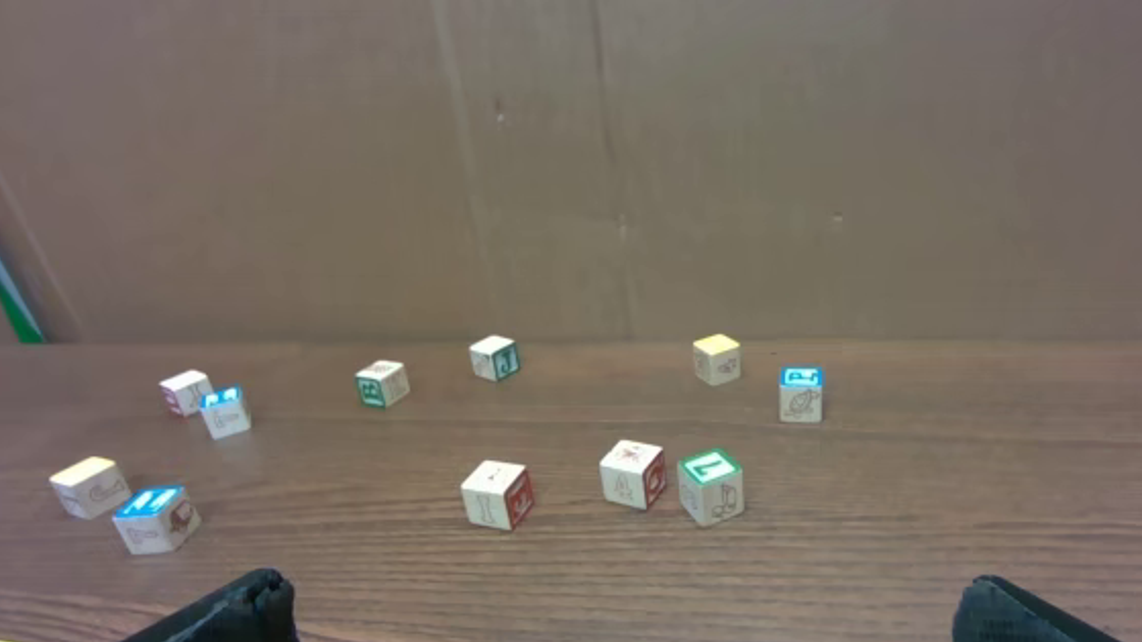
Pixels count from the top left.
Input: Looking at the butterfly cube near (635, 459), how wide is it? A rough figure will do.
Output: Approx. 4 centimeters
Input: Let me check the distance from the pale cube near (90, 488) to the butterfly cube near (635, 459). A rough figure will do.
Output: Approx. 38 centimeters
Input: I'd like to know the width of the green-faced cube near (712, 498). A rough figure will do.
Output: Approx. 4 centimeters
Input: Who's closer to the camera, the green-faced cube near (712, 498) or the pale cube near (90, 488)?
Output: The green-faced cube
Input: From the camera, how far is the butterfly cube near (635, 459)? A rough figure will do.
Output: Approx. 41 centimeters
